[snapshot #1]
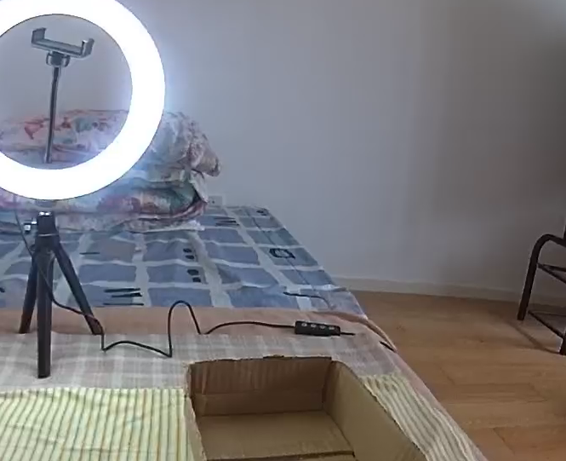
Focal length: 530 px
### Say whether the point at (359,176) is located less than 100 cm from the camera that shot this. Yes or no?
no

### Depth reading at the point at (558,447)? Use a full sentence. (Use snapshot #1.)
Seen from the camera, the point at (558,447) lies at a depth of 111.0 cm.

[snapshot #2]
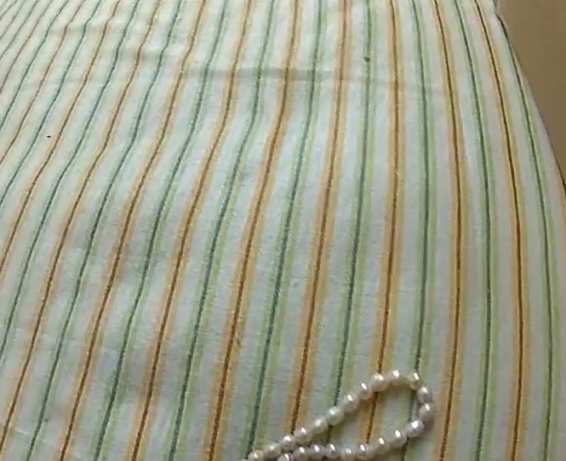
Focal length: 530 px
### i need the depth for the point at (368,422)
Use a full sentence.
The point at (368,422) has a depth from the camera of 11.4 cm.

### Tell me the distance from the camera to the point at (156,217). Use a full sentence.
Looking through the camera, the point at (156,217) is about 14.5 cm away.

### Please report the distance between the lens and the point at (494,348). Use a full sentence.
The distance from the camera to the point at (494,348) is 12.2 cm.

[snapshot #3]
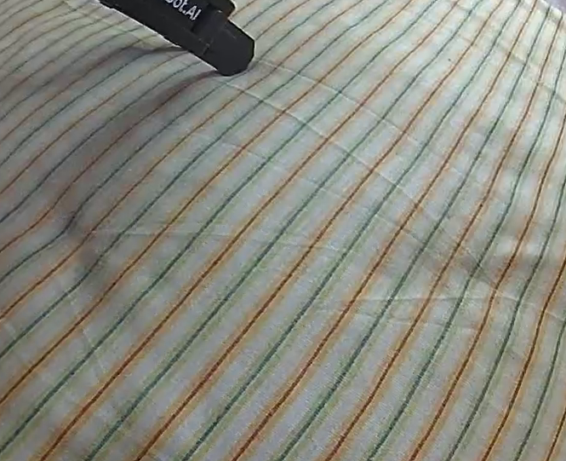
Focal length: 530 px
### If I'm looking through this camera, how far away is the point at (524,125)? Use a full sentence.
In camera coordinates, the point at (524,125) has a depth of 20.7 cm.

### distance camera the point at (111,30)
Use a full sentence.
Seen from the camera, the point at (111,30) lies at a depth of 20.6 cm.

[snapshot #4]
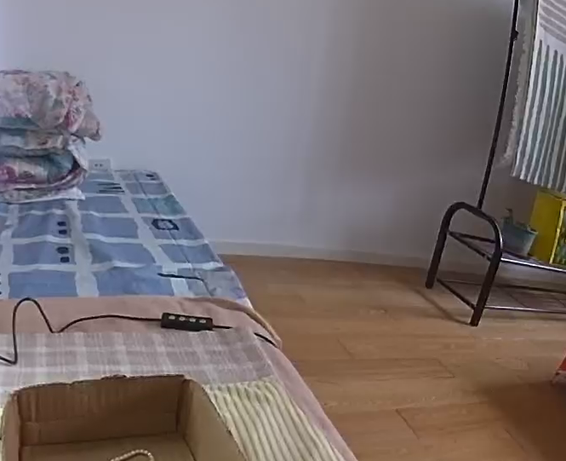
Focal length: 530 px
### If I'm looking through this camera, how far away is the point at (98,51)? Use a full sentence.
The distance between the lens and the point at (98,51) is 157.3 cm.

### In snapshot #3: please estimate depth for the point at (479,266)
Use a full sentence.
Judging by eye, the point at (479,266) is 15.9 cm from the camera.

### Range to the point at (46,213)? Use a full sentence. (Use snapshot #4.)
Measured from the camera, the point at (46,213) is 110.7 cm away.

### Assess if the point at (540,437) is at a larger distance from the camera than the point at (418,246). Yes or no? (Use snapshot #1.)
no

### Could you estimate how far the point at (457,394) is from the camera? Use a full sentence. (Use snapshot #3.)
From the lens, the point at (457,394) is about 13.3 cm away.

